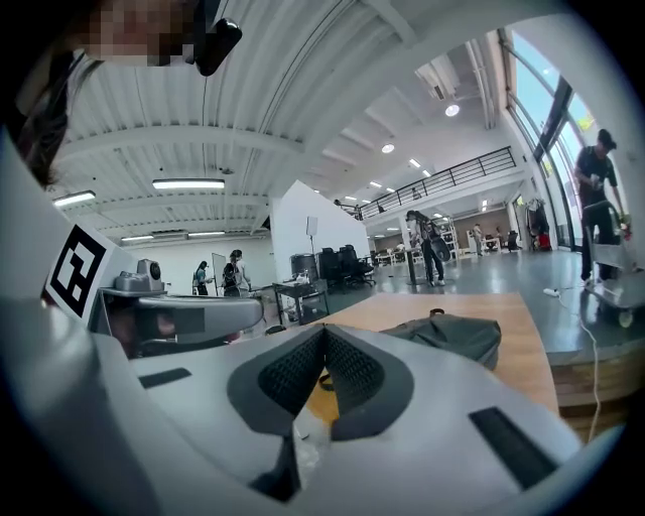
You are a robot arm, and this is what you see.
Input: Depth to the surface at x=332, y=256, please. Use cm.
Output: 396.6 cm.
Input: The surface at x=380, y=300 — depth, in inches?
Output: 41.6 in.
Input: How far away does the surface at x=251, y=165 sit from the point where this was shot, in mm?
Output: 2262 mm.
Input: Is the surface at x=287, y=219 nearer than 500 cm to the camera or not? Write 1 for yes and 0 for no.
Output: 1
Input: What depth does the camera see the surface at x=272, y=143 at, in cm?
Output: 173.1 cm.
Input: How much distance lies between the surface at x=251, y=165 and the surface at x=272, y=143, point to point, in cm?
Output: 77.5 cm.
